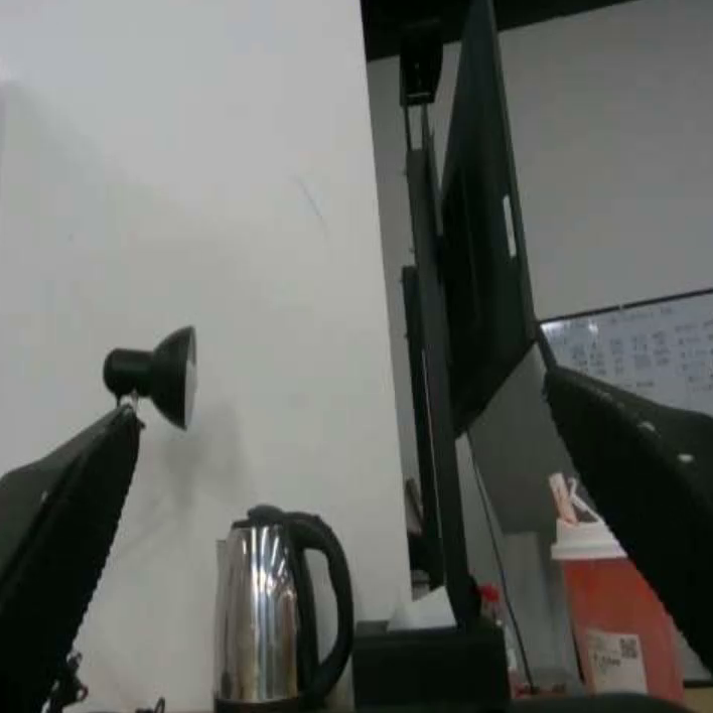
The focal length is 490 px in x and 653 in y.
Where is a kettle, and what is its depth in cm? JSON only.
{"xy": [269, 671], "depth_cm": 64.9}
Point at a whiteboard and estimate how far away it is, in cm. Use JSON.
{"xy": [662, 350], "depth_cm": 234.9}
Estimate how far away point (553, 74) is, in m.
2.779
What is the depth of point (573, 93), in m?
2.734
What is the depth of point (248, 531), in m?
0.696
